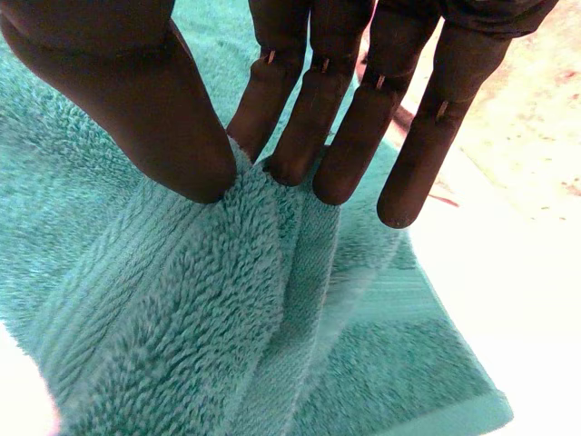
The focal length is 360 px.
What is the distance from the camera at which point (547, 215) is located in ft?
1.577

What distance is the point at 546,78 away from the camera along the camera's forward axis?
457 millimetres

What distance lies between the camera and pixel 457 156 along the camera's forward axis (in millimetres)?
488
